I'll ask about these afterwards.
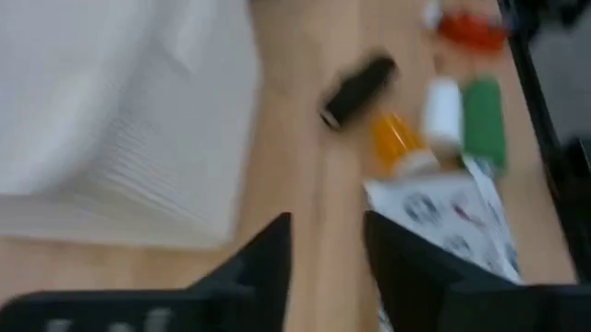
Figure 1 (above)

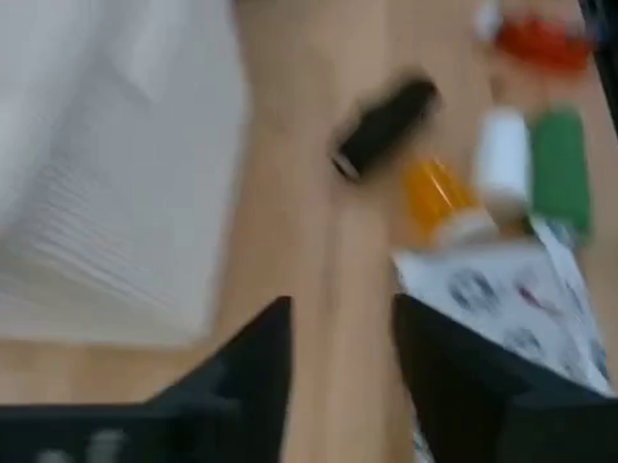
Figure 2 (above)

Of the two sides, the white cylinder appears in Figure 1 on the right.
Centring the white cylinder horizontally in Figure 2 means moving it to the left.
